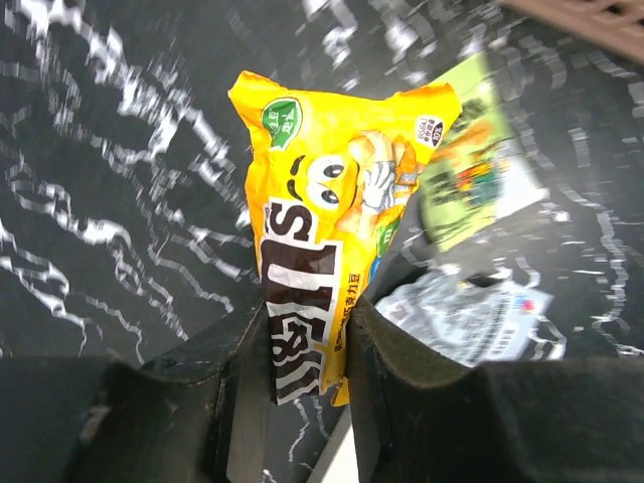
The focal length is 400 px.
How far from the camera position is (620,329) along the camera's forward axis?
27.9cm

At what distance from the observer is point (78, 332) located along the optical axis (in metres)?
0.28

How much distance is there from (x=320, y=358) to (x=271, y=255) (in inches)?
1.47

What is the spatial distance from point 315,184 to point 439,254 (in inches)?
7.56

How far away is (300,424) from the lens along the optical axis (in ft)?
0.94

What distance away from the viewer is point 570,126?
26.7 cm

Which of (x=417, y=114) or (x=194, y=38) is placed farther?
(x=194, y=38)

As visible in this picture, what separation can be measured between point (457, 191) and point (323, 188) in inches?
6.72

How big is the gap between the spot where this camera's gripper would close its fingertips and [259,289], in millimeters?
133

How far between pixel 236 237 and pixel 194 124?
8.2 centimetres

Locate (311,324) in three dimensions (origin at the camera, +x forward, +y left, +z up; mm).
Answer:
(118, 1, -24)

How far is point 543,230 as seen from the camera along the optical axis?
0.27m

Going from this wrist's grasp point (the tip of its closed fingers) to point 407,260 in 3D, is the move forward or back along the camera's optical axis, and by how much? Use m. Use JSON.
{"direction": "forward", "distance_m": 0.125}

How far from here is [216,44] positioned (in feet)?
0.86

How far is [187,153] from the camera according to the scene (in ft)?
0.88

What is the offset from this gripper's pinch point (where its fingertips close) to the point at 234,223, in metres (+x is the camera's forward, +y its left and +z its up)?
(0.123, 0.053, 0.033)

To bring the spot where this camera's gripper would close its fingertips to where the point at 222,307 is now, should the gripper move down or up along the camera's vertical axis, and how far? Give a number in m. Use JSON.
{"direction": "down", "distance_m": 0.026}

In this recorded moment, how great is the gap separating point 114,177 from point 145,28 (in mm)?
102

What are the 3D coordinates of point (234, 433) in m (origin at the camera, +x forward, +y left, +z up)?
(0.068, 0.014, -0.033)

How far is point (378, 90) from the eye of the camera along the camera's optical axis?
0.869 ft

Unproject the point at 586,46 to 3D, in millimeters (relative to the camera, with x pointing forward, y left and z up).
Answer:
(262, -183, 133)

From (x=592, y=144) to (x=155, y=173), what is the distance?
301 millimetres

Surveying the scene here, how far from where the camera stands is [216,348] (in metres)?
0.08

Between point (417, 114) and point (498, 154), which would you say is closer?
point (417, 114)
